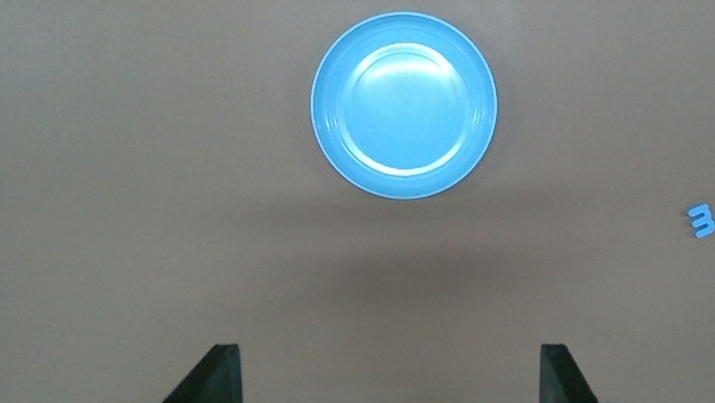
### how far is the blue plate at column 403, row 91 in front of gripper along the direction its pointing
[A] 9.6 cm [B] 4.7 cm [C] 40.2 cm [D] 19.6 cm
[C]

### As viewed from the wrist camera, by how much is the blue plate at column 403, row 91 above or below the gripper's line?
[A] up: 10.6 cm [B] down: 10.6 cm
[A]

